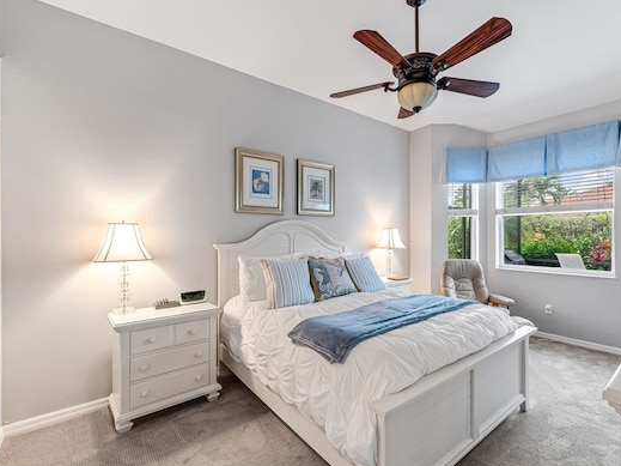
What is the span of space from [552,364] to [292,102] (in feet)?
12.6

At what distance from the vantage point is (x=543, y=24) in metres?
2.20

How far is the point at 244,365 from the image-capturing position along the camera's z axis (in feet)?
8.58

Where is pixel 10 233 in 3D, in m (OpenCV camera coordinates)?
(-1.94, 0.00, 2.25)

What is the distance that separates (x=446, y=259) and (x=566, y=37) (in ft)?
9.22

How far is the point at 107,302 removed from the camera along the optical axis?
2546 millimetres

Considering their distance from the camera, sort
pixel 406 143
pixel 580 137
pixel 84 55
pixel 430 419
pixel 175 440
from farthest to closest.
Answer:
pixel 406 143 > pixel 580 137 > pixel 84 55 > pixel 175 440 > pixel 430 419

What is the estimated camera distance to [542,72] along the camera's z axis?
111 inches

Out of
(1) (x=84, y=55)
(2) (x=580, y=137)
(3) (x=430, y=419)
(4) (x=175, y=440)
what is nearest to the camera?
(3) (x=430, y=419)

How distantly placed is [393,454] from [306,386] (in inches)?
22.1

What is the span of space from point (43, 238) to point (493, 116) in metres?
4.73

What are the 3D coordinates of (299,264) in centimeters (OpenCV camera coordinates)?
(-8, 28, 279)

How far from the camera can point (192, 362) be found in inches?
96.2

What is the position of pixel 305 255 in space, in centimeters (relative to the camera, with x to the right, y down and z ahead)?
(-3, 23, 316)

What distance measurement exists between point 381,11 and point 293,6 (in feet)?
1.97

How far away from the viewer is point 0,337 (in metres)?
2.21

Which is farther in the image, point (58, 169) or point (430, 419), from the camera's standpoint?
point (58, 169)

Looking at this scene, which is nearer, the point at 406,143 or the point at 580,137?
the point at 580,137

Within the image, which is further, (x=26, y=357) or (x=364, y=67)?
(x=364, y=67)

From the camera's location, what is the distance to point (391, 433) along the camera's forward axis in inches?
54.5

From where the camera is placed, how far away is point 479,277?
3957 mm

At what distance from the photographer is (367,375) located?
1500 millimetres

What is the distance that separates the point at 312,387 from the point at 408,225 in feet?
11.0
